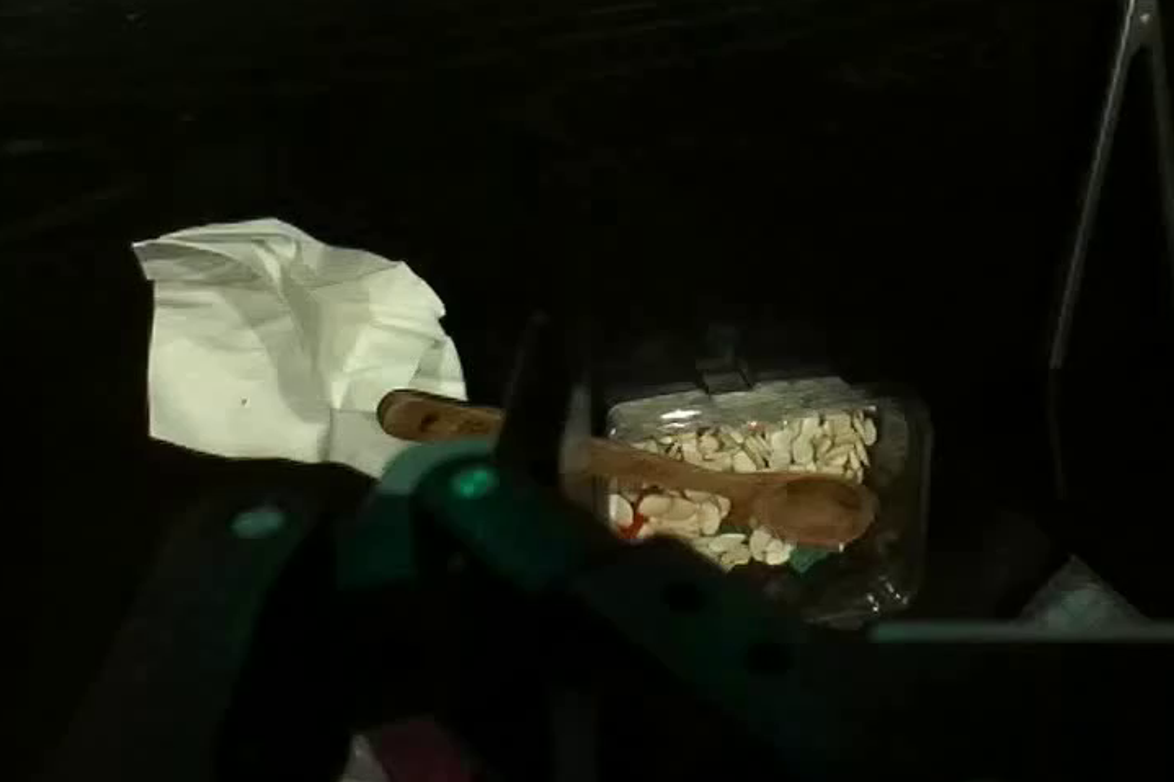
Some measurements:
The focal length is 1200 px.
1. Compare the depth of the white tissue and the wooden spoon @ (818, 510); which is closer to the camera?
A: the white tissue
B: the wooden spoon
A
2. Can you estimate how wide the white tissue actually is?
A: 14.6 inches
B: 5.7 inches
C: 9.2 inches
B
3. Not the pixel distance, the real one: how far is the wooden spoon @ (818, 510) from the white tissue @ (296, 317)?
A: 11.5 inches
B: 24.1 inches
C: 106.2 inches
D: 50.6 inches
A
